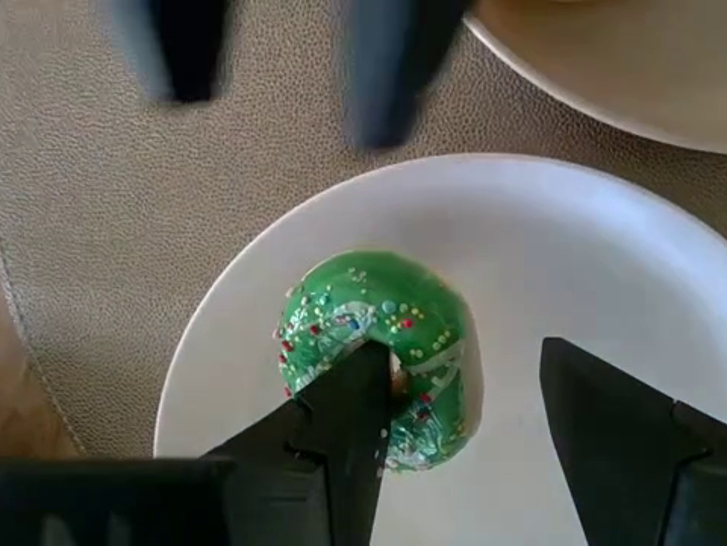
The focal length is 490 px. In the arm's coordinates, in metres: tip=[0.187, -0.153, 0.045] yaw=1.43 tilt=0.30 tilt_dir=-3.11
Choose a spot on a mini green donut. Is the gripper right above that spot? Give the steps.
Mini green donut: pixel (412, 325)
Spot straight below the gripper: (476, 363)
Error right in the image ≈ -0.013 m
Error up in the image ≈ 0.010 m
Image right, in the arm's axes = (cos(yaw), sin(yaw)) = (cos(1.43), sin(1.43)) = (0.140, 0.990)
Image up, in the arm's axes = (-sin(yaw), cos(yaw)) = (-0.990, 0.140)
Move = error right × image right + error up × image up = -0.013 × (0.140, 0.990) + 0.010 × (-0.990, 0.140) = (-0.012, -0.011) m
New position = tip + move = (0.187, -0.153) + (-0.012, -0.011) = (0.175, -0.164) m
Length of the move = √((-0.012)² + (-0.011)²) = 0.016 m
Lined up (within 0.02 m)? 0.016 < 0.02, so yes
